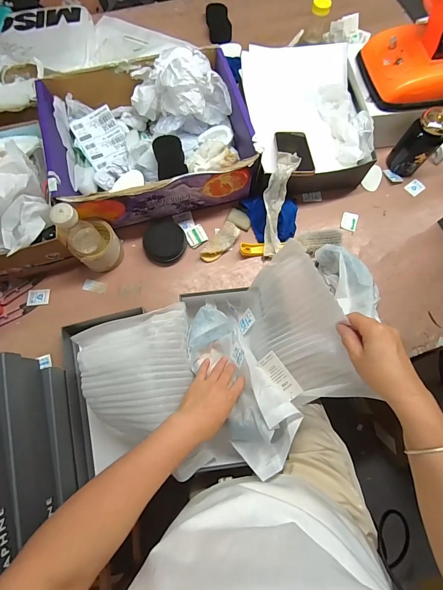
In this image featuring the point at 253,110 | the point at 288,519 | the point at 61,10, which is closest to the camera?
the point at 288,519

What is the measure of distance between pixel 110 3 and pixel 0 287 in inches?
87.57

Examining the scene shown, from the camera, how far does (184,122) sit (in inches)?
26.39

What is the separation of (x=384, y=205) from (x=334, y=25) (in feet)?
1.637

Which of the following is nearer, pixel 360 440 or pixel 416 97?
pixel 416 97

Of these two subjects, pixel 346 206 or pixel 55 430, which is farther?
pixel 346 206

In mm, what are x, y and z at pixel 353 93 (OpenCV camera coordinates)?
(306, -466, 688)

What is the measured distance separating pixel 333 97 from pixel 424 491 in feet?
2.510

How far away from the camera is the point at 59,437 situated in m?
0.517

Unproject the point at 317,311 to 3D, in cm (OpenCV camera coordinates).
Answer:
(14.8, 2.5, 46.8)

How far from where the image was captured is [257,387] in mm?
507

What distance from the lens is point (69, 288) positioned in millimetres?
667

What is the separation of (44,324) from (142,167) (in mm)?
400

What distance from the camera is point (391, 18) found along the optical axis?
852mm

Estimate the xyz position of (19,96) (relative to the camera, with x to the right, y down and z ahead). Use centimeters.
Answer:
(-47.2, -46.6, 71.3)

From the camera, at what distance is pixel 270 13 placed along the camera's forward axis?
0.891m

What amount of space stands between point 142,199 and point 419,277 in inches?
24.75

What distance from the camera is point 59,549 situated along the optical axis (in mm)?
291

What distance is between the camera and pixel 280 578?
263mm

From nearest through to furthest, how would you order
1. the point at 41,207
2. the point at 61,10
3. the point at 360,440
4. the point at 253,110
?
the point at 41,207, the point at 253,110, the point at 61,10, the point at 360,440

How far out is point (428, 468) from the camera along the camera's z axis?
336 mm

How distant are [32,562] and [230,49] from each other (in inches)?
43.13
